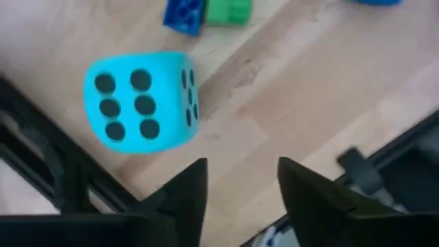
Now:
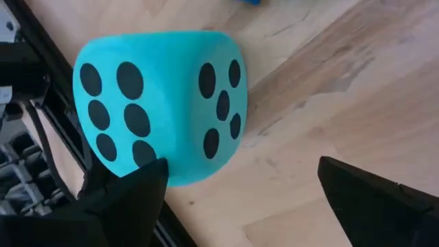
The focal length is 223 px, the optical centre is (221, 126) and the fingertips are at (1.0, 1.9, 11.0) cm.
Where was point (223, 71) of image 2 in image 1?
[188, 75]
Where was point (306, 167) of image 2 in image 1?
[239, 134]
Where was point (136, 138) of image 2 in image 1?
[144, 118]
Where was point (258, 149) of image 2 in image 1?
[206, 129]
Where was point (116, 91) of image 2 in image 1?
[128, 89]
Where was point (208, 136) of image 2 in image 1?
[187, 113]
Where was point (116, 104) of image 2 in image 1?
[127, 97]
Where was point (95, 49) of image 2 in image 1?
[107, 61]
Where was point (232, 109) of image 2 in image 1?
[193, 99]
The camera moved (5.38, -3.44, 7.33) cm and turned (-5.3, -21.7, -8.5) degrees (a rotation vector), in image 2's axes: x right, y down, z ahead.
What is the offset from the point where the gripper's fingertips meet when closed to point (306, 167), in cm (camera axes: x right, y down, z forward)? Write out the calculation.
Match in image 1: (239, 134)
Lens distortion: small
With the camera's turn undone = (239, 134) rotated by (5.3, 21.7, 8.5) degrees = (331, 123)
Shift in y = 123 - 167 = -44 px
Pixels from centre = 123 - 126 = -3 px
Depth = (focal length * move down - pixels from centre * move ahead) / shift = (223 * (-3.44) - (-3) * 7.33) / (-44) = (-767.12 - (-21.99)) / (-44) = -745.13 / (-44) = 16.9 cm
Right of the camera = (x - centre x) * depth / focal length = (306 - 221) * 16.9 / 223 = 6.4 cm
Down from the camera = (y - centre y) * depth / focal length = (167 - 126) * 16.9 / 223 = 3.1 cm
From the fingertips = (right, down, depth) - fingertips = (6.4, 3.1, 16.9) - (1.0, 1.9, 11.0) = (5.4, 1.2, 5.9) cm
If I closed now, would that point be between the fingertips? no
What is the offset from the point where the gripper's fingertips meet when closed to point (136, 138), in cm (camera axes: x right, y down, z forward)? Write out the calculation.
Match in image 1: (144, 118)
Lens distortion: small
With the camera's turn undone = (144, 118) rotated by (5.3, 21.7, 8.5) degrees = (234, 93)
Shift in x = 234 - 136 = 98 px
Pixels from centre = 234 - 221 = 13 px
Depth = (focal length * move right - pixels from centre * move ahead) / shift = (223 * 5.38 - 13 * 7.33) / 98 = (1199.74 - 95.29) / 98 = 1104.45 / 98 = 11.3 cm
Right of the camera = (x - centre x) * depth / focal length = (136 - 221) * 11.3 / 223 = -4.3 cm
Down from the camera = (y - centre y) * depth / focal length = (138 - 126) * 11.3 / 223 = 0.6 cm
From the fingertips = (right, down, depth) - fingertips = (-4.3, 0.6, 11.3) - (1.0, 1.9, 11.0) = (-5.3, -1.3, 0.3) cm
If I closed now, would that point be between the fingertips? no
